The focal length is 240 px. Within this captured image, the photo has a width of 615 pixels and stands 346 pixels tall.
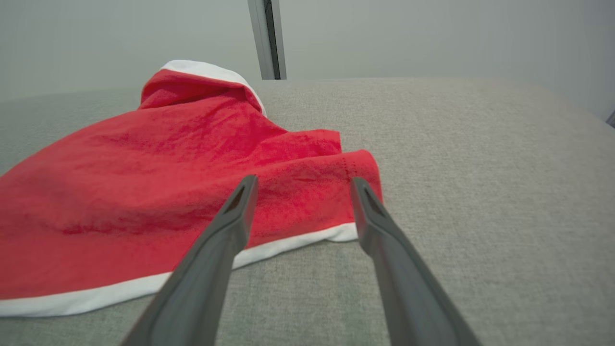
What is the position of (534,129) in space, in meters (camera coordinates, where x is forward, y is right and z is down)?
(0.223, 0.225, -0.040)

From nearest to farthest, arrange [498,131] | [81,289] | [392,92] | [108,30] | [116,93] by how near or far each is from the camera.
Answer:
[81,289] < [498,131] < [392,92] < [116,93] < [108,30]

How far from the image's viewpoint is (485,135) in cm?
21.8

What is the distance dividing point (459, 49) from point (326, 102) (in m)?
0.506

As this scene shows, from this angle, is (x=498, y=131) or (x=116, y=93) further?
(x=116, y=93)

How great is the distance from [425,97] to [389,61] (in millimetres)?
384

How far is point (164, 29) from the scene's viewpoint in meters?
0.587

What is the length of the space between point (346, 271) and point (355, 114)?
174 mm

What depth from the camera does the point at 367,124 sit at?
236 mm

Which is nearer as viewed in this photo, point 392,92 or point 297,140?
point 297,140

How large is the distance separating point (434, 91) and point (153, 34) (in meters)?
0.681

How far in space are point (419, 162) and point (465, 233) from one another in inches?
2.64

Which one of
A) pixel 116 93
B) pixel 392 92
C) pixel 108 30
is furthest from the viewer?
pixel 108 30

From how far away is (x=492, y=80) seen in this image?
0.324 m

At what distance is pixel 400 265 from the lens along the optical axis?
6.7 cm

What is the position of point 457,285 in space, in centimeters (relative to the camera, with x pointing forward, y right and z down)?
(12.2, 8.0, 6.1)

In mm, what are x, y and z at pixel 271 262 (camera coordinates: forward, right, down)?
(137, -20, 53)

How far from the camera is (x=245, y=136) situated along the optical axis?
0.619 ft

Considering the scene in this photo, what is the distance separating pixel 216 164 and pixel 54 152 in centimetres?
10.0

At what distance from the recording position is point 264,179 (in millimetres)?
142

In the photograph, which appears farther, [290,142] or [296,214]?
[290,142]

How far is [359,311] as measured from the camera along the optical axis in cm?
11.5

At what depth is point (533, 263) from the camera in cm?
12.6
